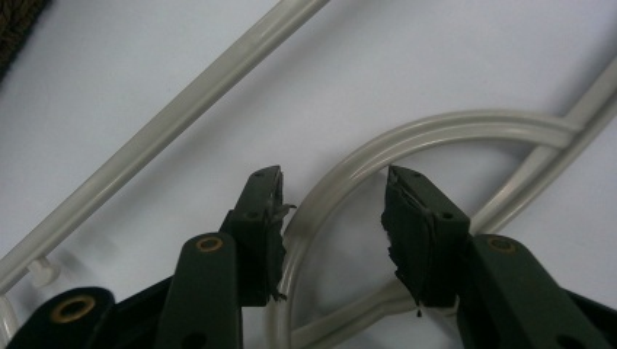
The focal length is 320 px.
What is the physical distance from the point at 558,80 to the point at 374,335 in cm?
10.8

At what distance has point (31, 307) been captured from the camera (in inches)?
5.47

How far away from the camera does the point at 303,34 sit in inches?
4.92

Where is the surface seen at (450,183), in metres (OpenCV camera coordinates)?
(0.050, 0.003, 0.111)

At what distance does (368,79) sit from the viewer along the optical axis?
119mm

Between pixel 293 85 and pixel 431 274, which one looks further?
pixel 293 85

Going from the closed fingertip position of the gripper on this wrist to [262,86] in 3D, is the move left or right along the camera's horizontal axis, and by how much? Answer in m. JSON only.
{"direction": "left", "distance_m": 0.027}

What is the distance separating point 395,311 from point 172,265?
88 millimetres

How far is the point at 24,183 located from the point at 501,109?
203mm

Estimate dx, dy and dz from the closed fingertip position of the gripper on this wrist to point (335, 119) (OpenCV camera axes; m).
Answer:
(0.002, -0.027, 0.008)

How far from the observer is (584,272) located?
0.10 m

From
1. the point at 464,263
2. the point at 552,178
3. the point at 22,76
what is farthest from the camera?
the point at 22,76

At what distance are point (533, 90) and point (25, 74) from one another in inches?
8.51

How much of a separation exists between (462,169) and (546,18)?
0.196 feet

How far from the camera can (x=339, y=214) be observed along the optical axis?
0.384 ft

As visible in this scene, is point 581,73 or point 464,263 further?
point 581,73

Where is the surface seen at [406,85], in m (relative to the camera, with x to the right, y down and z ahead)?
(0.036, -0.033, 0.116)

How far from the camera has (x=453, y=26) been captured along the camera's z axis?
0.11 m

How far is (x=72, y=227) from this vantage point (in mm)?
134

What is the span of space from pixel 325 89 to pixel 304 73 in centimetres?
1.1

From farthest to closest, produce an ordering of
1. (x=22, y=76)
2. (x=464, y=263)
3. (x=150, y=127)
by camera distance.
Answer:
(x=22, y=76) → (x=150, y=127) → (x=464, y=263)

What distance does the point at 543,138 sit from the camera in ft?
0.34

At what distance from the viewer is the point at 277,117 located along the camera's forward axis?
0.12m

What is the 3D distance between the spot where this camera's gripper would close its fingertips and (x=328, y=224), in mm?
13

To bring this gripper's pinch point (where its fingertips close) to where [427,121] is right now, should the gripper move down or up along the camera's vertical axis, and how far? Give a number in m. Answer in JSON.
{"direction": "up", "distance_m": 0.025}

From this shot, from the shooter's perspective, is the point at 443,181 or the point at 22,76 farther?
the point at 22,76

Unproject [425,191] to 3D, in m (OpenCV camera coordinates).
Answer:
(0.029, 0.004, 0.078)
